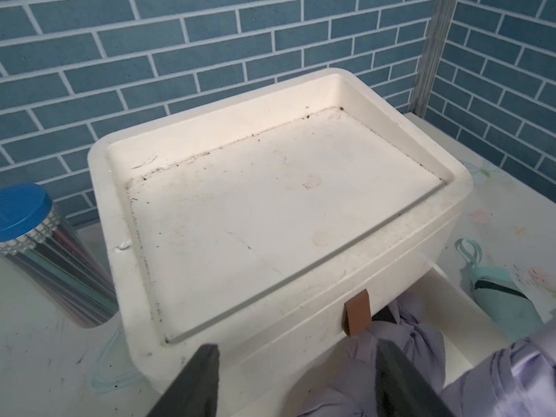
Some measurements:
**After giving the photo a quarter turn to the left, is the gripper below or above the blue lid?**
Above.

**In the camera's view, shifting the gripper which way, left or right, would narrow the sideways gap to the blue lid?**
Left.

